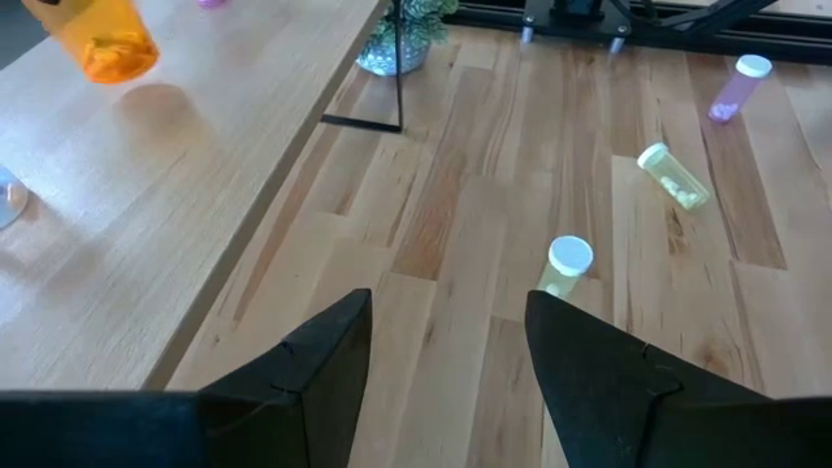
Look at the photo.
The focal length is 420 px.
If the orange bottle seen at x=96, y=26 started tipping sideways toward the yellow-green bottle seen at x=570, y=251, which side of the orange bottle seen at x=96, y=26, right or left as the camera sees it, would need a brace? right
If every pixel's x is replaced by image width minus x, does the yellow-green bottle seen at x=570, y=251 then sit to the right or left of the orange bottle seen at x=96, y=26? left
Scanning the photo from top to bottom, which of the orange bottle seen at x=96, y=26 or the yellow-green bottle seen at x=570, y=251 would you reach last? the yellow-green bottle
